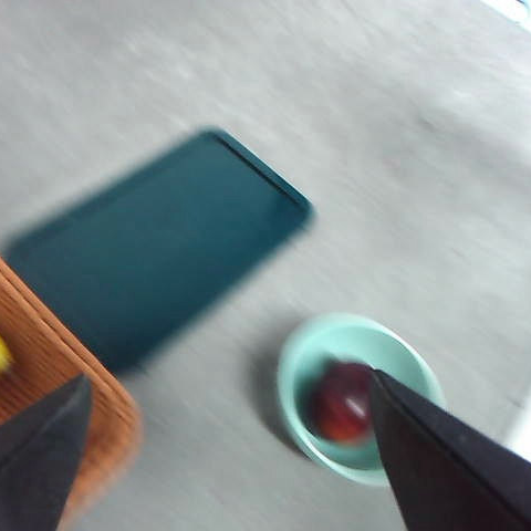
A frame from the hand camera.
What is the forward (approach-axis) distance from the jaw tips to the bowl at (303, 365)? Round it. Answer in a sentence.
Ignoring sideways offset, the bowl at (303, 365) is ahead of the fingertips along the gripper's axis by 25 cm.

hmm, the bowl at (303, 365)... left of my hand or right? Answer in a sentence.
Relative to my fingers, the bowl at (303, 365) is on my right.

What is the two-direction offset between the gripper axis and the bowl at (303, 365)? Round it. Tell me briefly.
The gripper should go 6 cm right and 15 cm down.

